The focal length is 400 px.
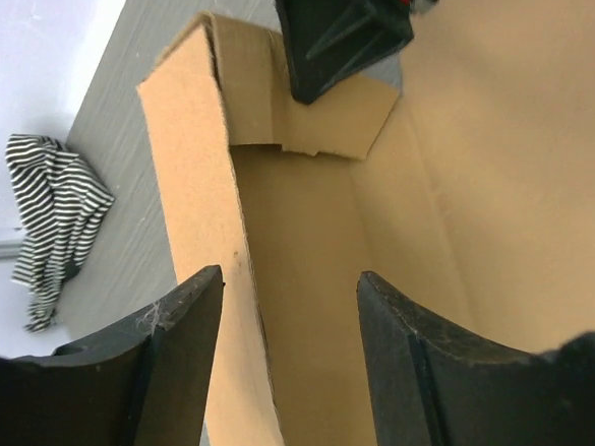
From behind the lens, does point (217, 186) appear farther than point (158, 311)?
Yes

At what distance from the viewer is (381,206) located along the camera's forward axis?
32.0 cm

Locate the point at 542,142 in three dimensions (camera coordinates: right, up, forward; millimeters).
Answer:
(160, 52, 260)

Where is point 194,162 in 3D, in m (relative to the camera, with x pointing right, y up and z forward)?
(-0.047, 0.028, 0.183)

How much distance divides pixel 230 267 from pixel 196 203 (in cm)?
3.5

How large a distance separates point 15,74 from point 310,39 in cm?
52.2

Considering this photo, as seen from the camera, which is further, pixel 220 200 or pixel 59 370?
pixel 220 200

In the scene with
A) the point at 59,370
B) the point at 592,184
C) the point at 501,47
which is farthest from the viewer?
the point at 501,47

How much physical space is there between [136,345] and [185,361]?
28mm

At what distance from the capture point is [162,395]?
0.273ft

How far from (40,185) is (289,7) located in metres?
0.54

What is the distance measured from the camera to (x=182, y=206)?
193 mm

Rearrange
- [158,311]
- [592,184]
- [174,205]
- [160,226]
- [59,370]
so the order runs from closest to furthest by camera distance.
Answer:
[59,370], [158,311], [174,205], [592,184], [160,226]

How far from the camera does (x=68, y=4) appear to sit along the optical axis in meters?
0.51

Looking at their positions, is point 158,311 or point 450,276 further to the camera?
point 450,276

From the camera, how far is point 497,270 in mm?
276

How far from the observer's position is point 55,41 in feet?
1.73

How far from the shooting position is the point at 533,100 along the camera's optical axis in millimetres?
263

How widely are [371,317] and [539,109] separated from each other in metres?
0.22

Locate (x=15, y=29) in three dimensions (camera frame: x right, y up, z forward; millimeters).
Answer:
(-354, 243, 493)

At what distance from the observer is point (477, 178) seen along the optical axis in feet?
0.93

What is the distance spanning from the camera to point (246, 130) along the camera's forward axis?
7.43 inches

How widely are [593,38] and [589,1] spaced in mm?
23
